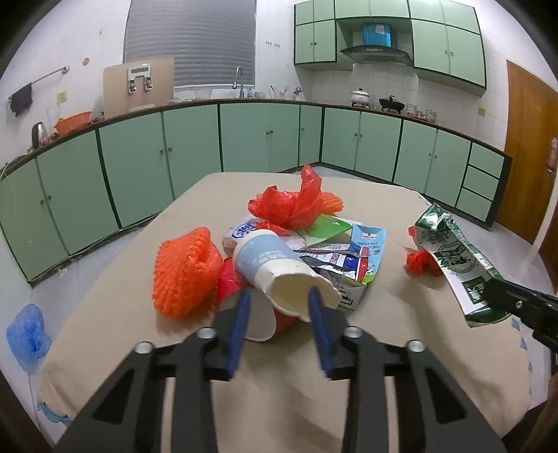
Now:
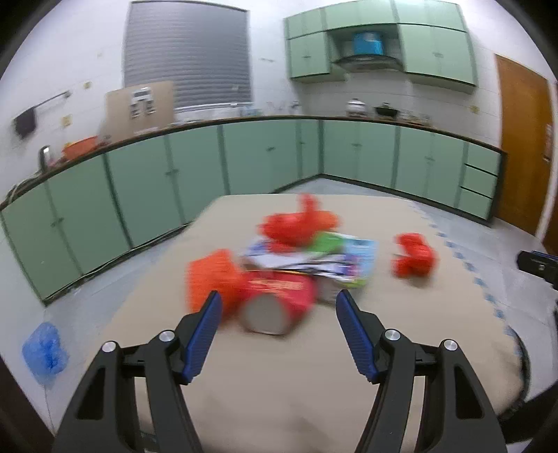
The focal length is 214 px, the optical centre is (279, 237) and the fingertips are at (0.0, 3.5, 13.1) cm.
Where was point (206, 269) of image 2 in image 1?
[179, 251]
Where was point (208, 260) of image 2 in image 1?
[183, 240]
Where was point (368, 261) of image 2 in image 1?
[374, 253]
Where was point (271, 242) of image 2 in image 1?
[260, 221]
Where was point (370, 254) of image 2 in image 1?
[377, 244]
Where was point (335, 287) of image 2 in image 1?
[336, 283]
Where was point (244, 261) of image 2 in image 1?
[227, 244]
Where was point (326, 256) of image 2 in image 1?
[325, 245]
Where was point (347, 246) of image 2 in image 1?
[350, 234]
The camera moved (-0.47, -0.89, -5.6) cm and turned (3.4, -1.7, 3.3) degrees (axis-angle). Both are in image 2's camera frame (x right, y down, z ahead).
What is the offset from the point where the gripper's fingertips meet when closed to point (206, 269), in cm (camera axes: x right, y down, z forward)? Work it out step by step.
In image 1: (179, 251)
Lens distortion: too large to triangulate
Depth ≈ 23.9 cm
Right of the camera ≈ -8.4 cm
Down from the camera ≈ 3.8 cm
From the fingertips = (right, down, depth) - fingertips = (-8.4, 3.8, 23.9) - (0.0, 3.5, 13.1) = (-8.4, 0.3, 10.8) cm
Between the fingers? no
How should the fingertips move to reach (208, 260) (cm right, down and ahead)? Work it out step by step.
In image 1: (183, 240)
Lens distortion: too large to triangulate
Depth ≈ 25.7 cm
Right of the camera ≈ -8.8 cm
Down from the camera ≈ 2.9 cm
From the fingertips = (right, down, depth) - fingertips = (-8.8, 2.9, 25.7) - (0.0, 3.5, 13.1) = (-8.8, -0.6, 12.6) cm
Between the fingers? no
